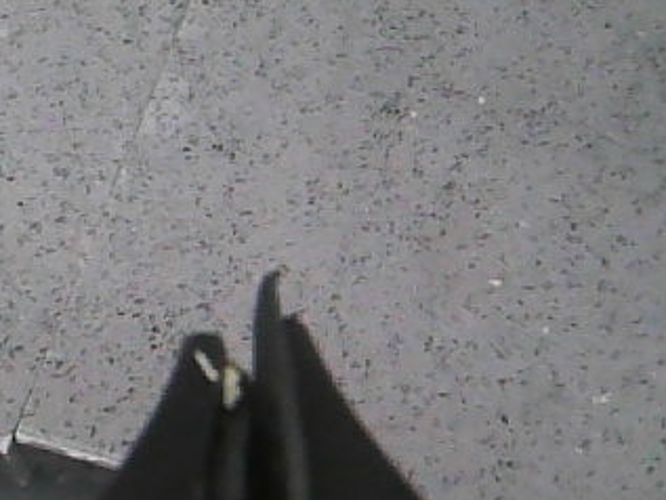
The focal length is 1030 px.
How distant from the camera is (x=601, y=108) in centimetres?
37.4

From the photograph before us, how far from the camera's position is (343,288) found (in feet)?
1.09

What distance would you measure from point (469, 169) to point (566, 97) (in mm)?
49

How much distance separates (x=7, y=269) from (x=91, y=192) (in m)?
0.04

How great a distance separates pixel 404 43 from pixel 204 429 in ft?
1.00

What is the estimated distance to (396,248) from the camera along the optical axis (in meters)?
0.34

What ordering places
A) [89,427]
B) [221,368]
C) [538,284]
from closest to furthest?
[221,368] < [89,427] < [538,284]

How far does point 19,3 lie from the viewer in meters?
0.37

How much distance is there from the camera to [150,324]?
1.047 ft

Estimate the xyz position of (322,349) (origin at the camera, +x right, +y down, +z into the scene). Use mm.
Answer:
(-3, 30, 322)

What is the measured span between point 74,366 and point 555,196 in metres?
0.17

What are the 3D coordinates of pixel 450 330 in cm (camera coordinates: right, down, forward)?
(3.6, 2.4, 32.9)

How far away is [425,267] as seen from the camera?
0.34 m

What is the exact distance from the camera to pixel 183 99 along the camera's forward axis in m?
0.36

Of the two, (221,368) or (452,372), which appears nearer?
(221,368)

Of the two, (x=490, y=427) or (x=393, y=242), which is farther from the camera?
(x=393, y=242)

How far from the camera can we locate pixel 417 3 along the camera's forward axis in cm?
38.8

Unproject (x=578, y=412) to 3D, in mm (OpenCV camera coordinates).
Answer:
(71, 47, 322)

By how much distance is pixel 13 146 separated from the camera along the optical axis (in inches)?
13.48

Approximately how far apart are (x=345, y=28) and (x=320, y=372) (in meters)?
0.29

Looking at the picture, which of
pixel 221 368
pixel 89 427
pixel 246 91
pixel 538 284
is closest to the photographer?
pixel 221 368

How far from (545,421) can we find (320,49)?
0.15m

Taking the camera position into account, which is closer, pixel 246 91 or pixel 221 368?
pixel 221 368
